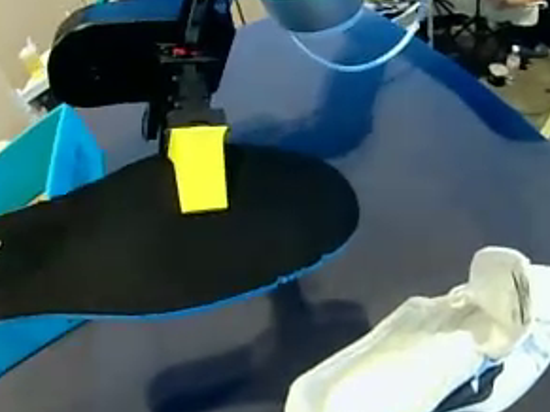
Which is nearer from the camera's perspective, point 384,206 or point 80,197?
point 80,197

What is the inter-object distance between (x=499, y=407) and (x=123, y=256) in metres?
0.324

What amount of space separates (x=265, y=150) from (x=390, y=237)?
0.878 ft

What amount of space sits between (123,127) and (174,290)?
2.328 ft

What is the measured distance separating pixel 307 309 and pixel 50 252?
29.9cm

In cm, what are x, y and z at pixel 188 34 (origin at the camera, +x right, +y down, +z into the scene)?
(-4.9, -9.5, 20.1)

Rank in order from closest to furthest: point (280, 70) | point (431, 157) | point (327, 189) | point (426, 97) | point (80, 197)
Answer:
point (80, 197), point (327, 189), point (431, 157), point (426, 97), point (280, 70)

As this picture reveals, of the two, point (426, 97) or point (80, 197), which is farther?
point (426, 97)

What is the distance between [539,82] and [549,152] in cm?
178.0

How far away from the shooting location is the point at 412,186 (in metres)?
0.478

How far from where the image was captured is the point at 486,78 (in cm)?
182.4

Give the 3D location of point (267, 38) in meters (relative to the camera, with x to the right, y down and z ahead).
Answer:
(-0.028, -0.388, 0.865)

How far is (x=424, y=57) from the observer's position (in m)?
0.674

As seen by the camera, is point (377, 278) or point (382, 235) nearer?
point (377, 278)

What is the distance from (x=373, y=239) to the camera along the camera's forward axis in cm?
44.2

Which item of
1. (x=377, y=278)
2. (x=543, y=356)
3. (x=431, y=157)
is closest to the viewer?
(x=543, y=356)

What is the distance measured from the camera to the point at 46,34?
2.057 m

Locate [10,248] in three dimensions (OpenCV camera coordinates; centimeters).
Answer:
(-12.1, 1.0, 15.4)

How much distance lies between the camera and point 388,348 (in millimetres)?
285

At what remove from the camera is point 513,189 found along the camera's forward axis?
43.8 cm

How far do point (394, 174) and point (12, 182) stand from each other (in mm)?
698

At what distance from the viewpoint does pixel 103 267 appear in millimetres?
153

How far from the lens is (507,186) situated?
0.443 metres
